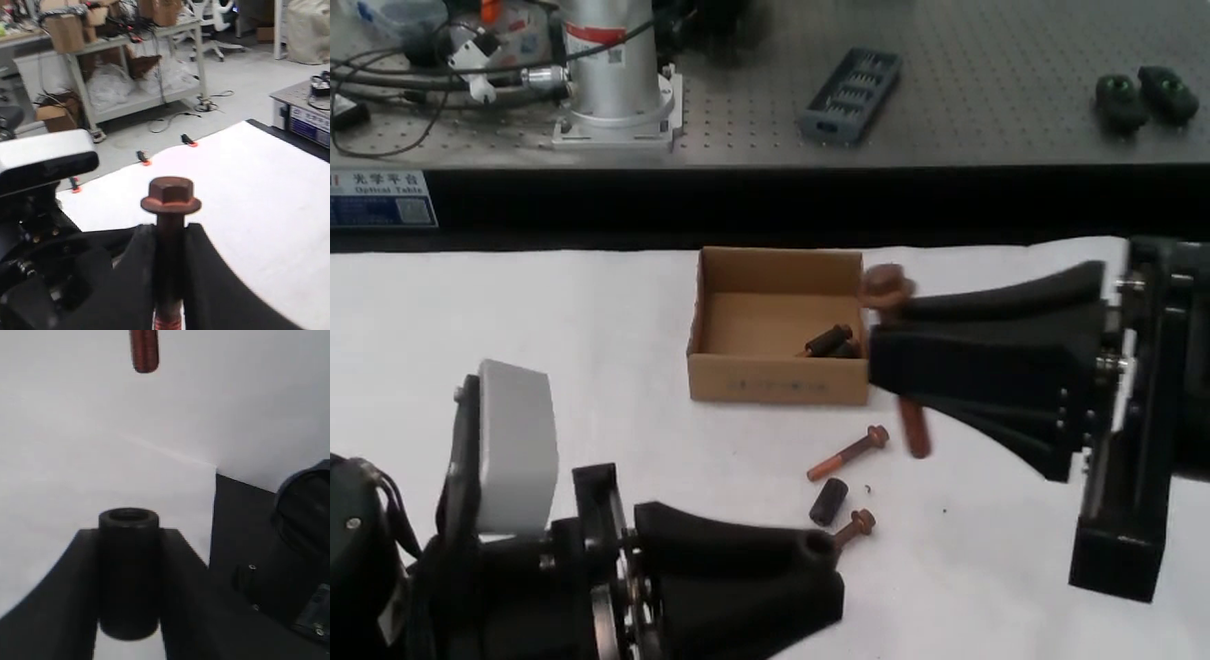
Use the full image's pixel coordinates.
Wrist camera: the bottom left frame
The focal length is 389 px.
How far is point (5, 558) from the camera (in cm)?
41.3
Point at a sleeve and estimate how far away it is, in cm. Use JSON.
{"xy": [128, 577], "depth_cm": 10.1}
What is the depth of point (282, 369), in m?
0.652
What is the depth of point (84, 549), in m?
0.100
